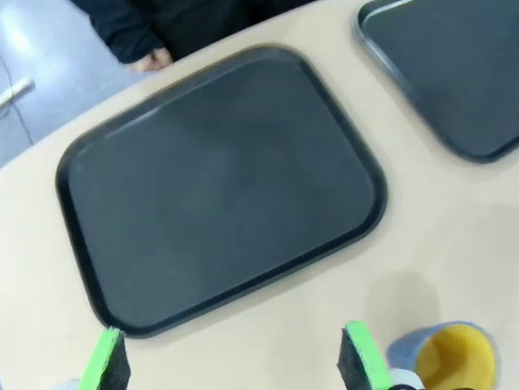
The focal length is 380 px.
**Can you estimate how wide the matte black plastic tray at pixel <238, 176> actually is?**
34.3 centimeters

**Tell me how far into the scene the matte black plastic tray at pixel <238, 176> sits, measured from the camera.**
41.5 centimeters

